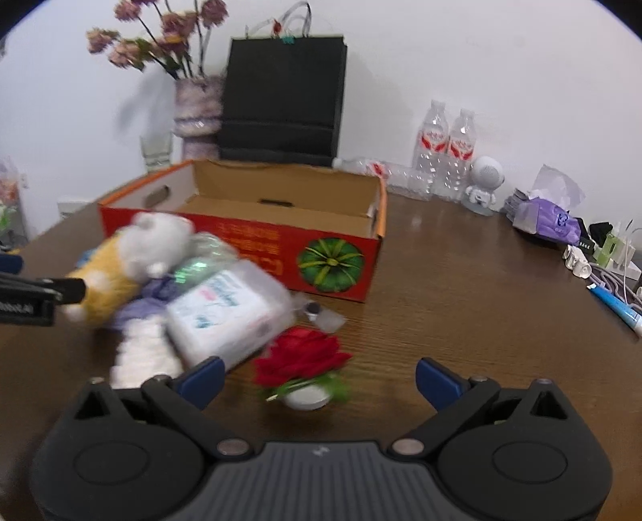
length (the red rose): 5.5 centimeters
